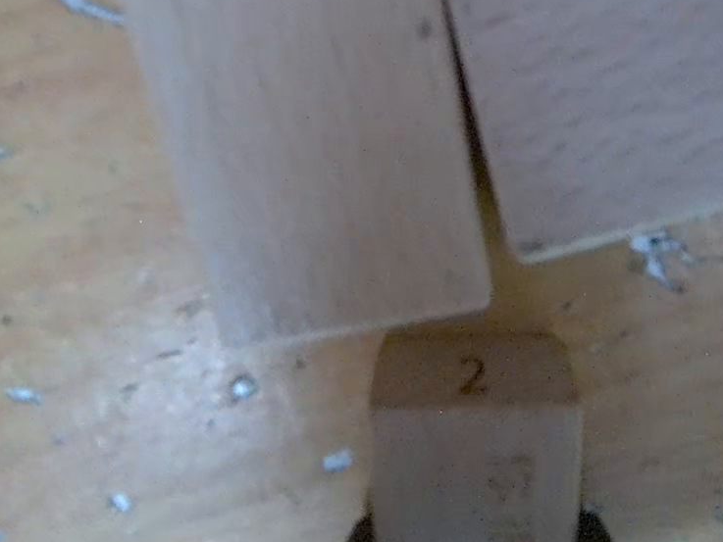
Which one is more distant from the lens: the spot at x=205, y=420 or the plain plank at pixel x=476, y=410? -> The spot at x=205, y=420
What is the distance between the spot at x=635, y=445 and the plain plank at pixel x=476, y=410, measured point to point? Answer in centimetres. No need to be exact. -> 3 centimetres
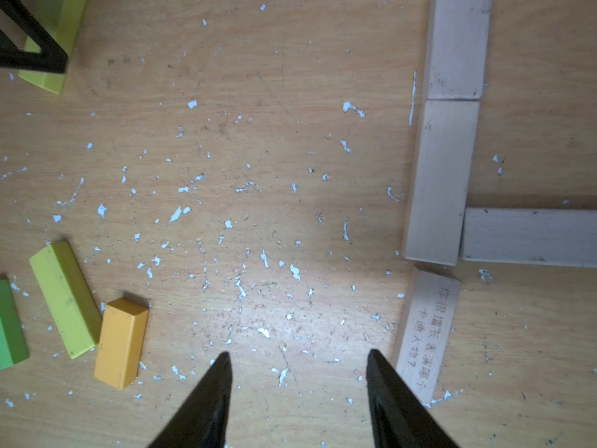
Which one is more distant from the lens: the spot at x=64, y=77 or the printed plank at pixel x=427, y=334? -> The spot at x=64, y=77
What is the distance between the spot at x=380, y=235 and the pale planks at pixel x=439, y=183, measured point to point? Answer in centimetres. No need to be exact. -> 5 centimetres
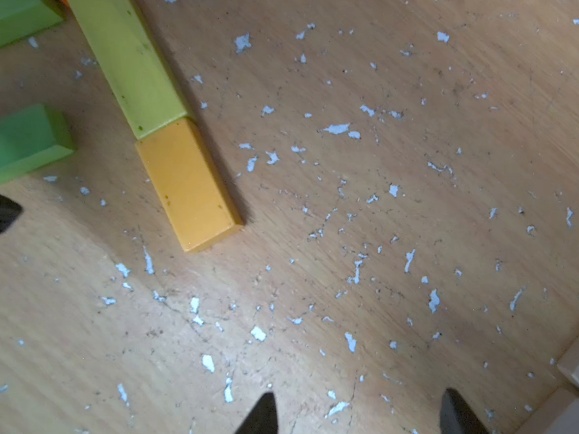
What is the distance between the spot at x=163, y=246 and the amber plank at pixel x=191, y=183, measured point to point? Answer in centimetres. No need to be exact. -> 4 centimetres
